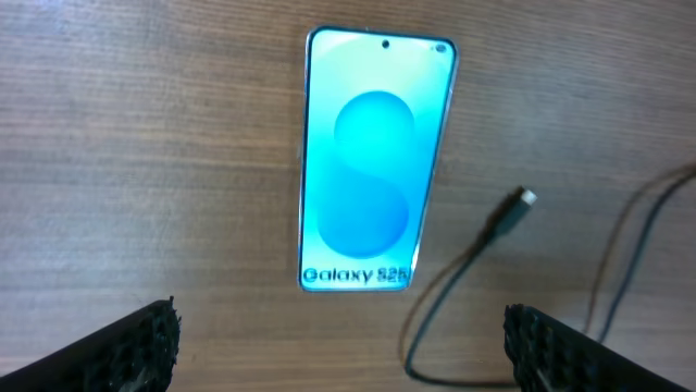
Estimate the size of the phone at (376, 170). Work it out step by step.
Actual size ≈ 14.4 cm
Edges: (370, 288), (383, 33)
Size in the image = √((383 − 370)² + (288 − 33)²) = 255 px
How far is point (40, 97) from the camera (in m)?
0.16
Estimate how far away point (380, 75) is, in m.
0.17
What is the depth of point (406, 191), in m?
0.19
